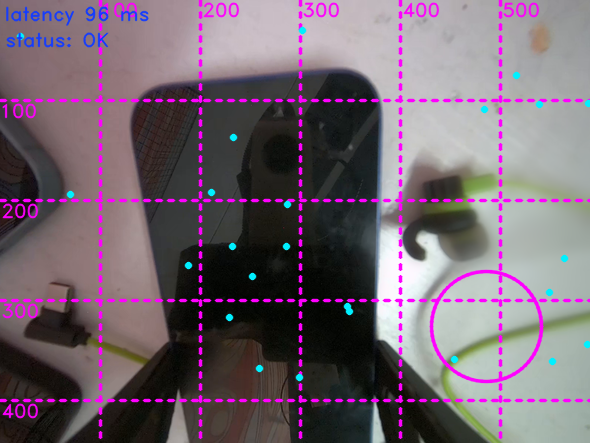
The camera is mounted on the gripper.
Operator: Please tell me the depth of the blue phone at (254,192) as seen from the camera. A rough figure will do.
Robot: About 0.07 m from the camera.
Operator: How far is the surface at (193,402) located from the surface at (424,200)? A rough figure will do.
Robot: roughly 0.11 m
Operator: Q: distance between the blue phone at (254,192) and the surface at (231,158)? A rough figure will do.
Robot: ~0.01 m
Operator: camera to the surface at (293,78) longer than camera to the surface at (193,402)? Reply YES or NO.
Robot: NO
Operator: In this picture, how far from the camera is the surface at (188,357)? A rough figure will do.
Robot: 0.08 m from the camera.
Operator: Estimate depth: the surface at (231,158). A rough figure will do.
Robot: 0.07 m from the camera.
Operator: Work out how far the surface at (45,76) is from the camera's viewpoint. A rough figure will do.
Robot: Looks like 0.07 m.
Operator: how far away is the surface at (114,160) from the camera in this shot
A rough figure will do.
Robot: Around 0.07 m.
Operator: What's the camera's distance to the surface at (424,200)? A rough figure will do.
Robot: 0.09 m, roughly.
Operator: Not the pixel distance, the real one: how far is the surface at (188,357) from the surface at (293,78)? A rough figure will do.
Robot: The distance is about 0.09 m.
